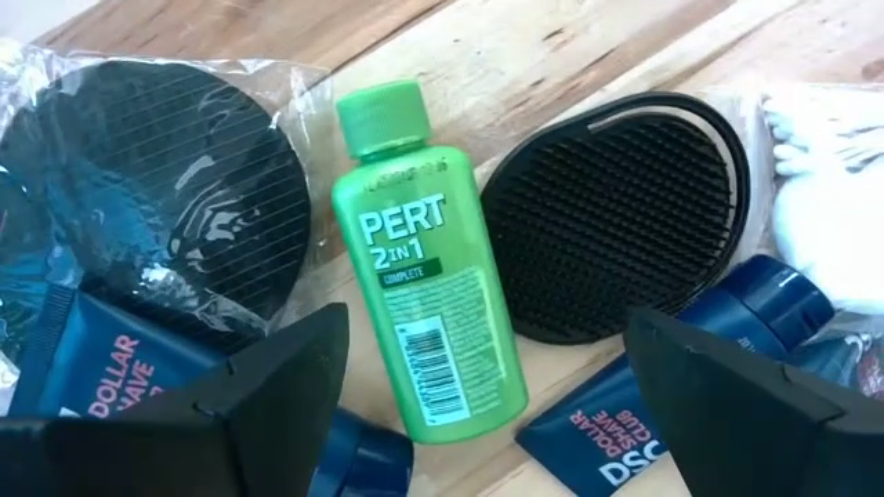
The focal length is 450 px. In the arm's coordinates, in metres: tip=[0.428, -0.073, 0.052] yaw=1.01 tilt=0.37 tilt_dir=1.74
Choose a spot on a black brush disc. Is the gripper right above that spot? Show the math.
Black brush disc: pixel (623, 220)
Where the gripper would land: (472, 320)
Gap right in the picture ≈ 0.057 m
Gap up in the picture ≈ 0.025 m
Picture right, in the arm's axes = (cos(yaw), sin(yaw)) = (cos(1.01), sin(1.01)) = (0.532, 0.847)
Picture up, in the arm's axes = (-sin(yaw), cos(yaw)) = (-0.847, 0.532)
Move = gap right * picture right + gap up * picture up = 0.057 * (0.532, 0.847) + 0.025 * (-0.847, 0.532) = (0.009, 0.062) m
Goal = tip + move = (0.428, -0.073) + (0.009, 0.062) = (0.437, -0.011) m
Length of the move = sqrt(0.009^2 + 0.062^2) = 0.063 m
Lined up (within 0.02 m)? 0.063 >= 0.02, so no
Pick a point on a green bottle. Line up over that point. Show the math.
Green bottle: pixel (420, 276)
Where the gripper would land: (472, 320)
Gap right in the picture ≈ -0.014 m
Gap up in the picture ≈ 0.013 m
Picture right, in the arm's axes = (cos(yaw), sin(yaw)) = (cos(1.01), sin(1.01)) = (0.532, 0.847)
Picture up, in the arm's axes = (-sin(yaw), cos(yaw)) = (-0.847, 0.532)
Move = gap right * picture right + gap up * picture up = -0.014 * (0.532, 0.847) + 0.013 * (-0.847, 0.532) = (-0.018, -0.005) m
Goal = tip + move = (0.428, -0.073) + (-0.018, -0.005) = (0.410, -0.078) m
Length of the move = sqrt((-0.018)^2 + (-0.005)^2) = 0.019 m
Lined up to begin with (within 0.02 m)? 0.019 < 0.02, so yes
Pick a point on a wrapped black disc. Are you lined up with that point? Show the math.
Wrapped black disc: pixel (152, 193)
Where the gripper would land: (472, 320)
Gap right in the picture ≈ -0.079 m
Gap up in the picture ≈ 0.034 m
Picture right, in the arm's axes = (cos(yaw), sin(yaw)) = (cos(1.01), sin(1.01)) = (0.532, 0.847)
Picture up, in the arm's axes = (-sin(yaw), cos(yaw)) = (-0.847, 0.532)
Move = gap right * picture right + gap up * picture up = -0.079 * (0.532, 0.847) + 0.034 * (-0.847, 0.532) = (-0.071, -0.049) m
Goal = tip + move = (0.428, -0.073) + (-0.071, -0.049) = (0.357, -0.122) m
Length of the move = sqrt((-0.071)^2 + (-0.049)^2) = 0.086 m
Lined up (within 0.02 m)? 0.086 >= 0.02, so no
